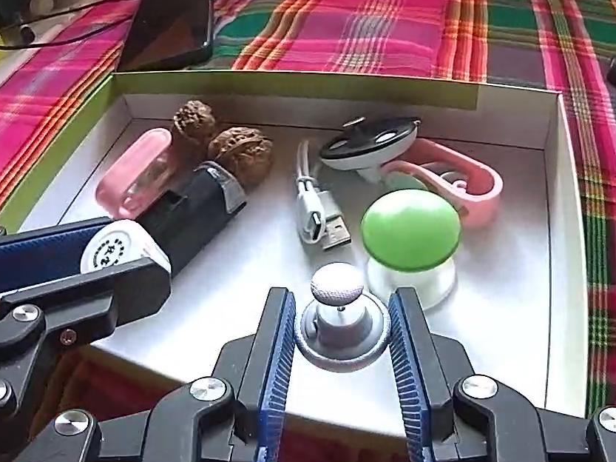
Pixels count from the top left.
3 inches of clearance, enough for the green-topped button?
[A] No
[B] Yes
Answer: [B]
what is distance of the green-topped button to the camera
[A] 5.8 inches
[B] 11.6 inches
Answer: [A]
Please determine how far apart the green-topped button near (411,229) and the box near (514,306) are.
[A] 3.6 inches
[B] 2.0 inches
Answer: [B]
